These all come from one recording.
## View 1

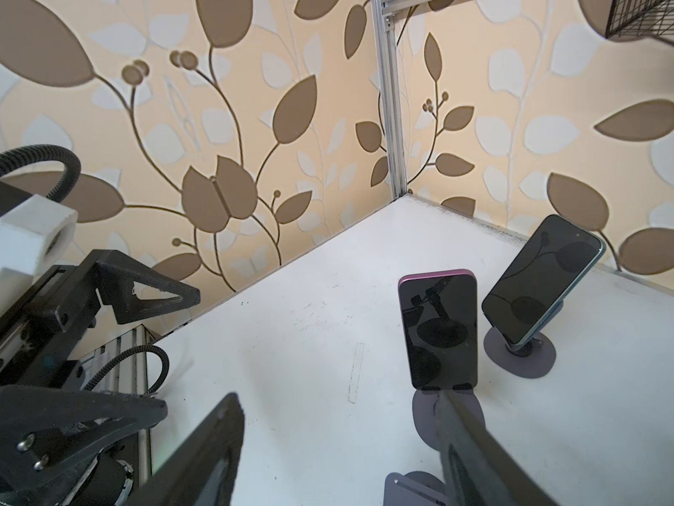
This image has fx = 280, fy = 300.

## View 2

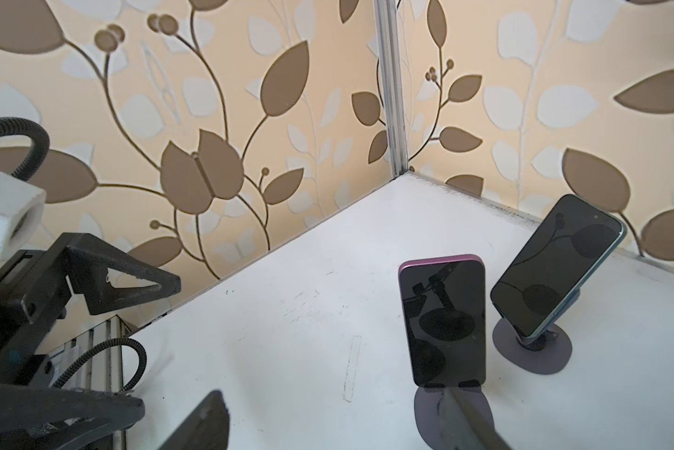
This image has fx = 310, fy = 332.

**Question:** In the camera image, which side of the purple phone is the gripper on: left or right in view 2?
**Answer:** left

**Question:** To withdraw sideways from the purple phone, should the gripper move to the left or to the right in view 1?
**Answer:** left

